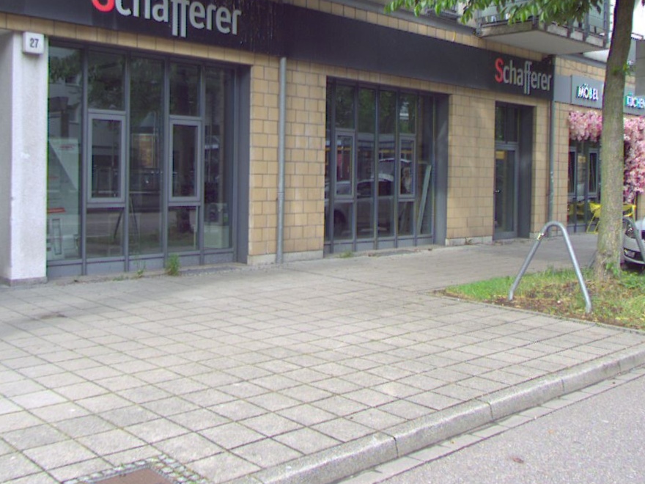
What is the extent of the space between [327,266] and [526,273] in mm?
2879

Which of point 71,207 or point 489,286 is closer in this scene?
point 489,286

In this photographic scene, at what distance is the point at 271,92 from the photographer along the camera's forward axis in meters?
11.2

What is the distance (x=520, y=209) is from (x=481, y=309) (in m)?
9.93

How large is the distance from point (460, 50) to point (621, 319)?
25.9ft

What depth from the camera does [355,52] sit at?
1230 centimetres

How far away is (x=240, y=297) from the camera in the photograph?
27.3ft

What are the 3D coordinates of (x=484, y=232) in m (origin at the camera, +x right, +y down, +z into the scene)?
(3.38, -0.22, 15.85)

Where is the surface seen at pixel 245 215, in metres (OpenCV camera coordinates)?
(-1.22, -0.41, 11.28)

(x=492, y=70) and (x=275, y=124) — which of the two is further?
(x=492, y=70)

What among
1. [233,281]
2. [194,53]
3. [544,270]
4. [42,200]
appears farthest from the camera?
[544,270]

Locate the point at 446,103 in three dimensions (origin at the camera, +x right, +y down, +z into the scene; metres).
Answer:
(2.47, -2.70, 14.90)

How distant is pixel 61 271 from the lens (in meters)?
9.26

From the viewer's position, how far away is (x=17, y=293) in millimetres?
8022

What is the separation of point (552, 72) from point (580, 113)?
1.77m

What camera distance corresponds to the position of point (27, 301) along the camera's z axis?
25.0ft

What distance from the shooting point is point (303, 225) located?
1188cm

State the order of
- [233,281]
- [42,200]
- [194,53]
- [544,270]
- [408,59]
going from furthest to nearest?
[408,59] → [544,270] → [194,53] → [233,281] → [42,200]

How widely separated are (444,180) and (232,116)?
17.9 feet

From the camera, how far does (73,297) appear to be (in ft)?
25.8

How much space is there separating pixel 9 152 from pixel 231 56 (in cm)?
362

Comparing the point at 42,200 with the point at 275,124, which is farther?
the point at 275,124

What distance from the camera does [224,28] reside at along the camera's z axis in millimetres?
10208
